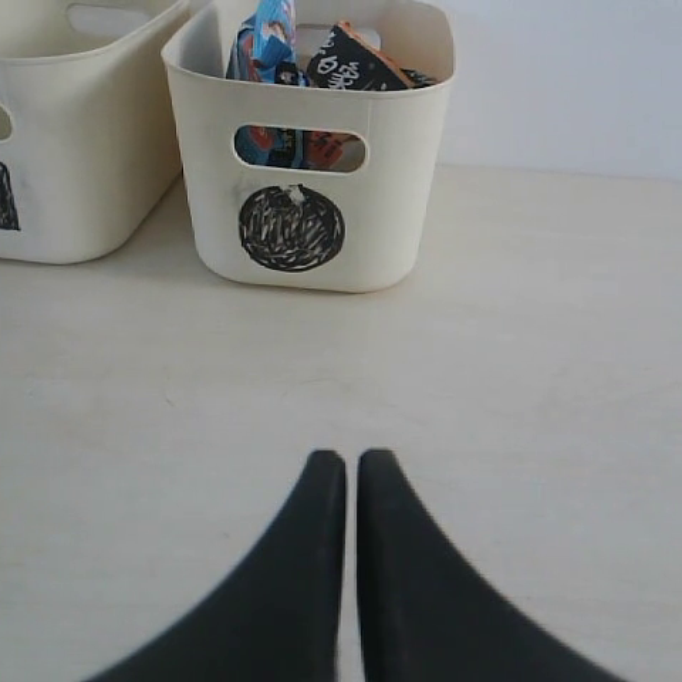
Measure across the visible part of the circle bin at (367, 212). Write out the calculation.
Real size ≈ 15.6 cm
Edge pixels: (181, 146), (438, 146)
Size in pixels = 438 - 181 = 257 px
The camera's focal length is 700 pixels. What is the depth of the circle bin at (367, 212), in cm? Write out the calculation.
Depth = focal length · real size / size in pixels = 700 · 15.6 / 257 = 42.5 cm
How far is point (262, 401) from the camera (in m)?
0.388
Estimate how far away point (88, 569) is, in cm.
29.9
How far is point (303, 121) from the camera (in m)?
0.392
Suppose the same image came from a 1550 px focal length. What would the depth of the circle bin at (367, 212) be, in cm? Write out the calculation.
Depth = focal length · real size / size in pixels = 1550 · 15.6 / 257 = 94.1 cm
